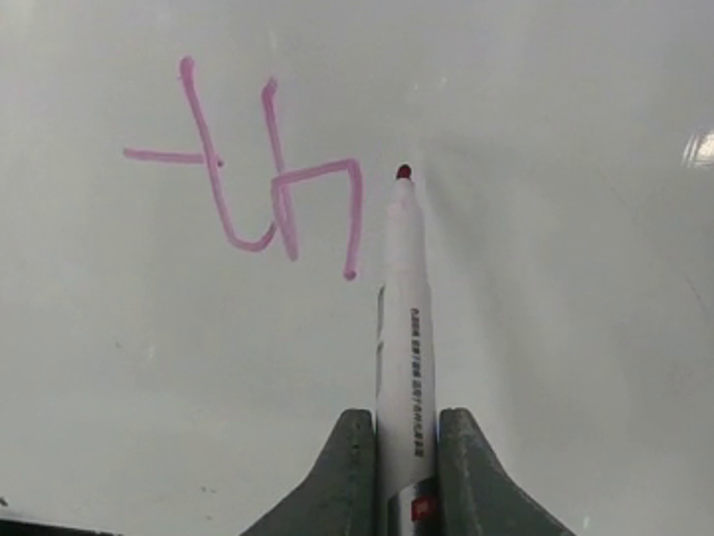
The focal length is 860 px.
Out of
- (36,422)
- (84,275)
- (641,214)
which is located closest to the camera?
(641,214)

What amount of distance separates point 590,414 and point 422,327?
0.371 ft

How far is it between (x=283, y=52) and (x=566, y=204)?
7.3 centimetres

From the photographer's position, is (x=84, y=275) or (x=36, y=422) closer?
(x=84, y=275)

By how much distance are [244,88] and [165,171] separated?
0.101 feet

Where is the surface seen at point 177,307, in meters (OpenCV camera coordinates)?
(-0.048, 0.011, 0.234)

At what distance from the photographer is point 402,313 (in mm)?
148

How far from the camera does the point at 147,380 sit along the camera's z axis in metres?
0.25

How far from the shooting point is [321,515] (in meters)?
0.10

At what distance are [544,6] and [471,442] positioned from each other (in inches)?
3.80

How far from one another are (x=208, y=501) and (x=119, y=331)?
74mm

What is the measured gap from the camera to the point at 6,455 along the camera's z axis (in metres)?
0.28

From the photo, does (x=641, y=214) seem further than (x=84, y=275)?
No

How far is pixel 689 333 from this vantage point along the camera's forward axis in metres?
0.22

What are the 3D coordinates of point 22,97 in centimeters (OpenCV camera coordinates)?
(-7.5, -3.8, 20.3)

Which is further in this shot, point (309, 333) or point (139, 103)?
point (309, 333)

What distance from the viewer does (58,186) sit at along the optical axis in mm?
216

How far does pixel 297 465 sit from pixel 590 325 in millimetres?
104

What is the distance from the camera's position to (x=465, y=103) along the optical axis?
0.19 metres

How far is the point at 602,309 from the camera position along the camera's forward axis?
0.22 meters

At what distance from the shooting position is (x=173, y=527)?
295 mm

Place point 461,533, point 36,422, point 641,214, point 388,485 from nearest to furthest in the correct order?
point 461,533 < point 388,485 < point 641,214 < point 36,422

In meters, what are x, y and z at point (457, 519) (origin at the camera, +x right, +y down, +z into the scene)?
(0.011, 0.028, 0.093)
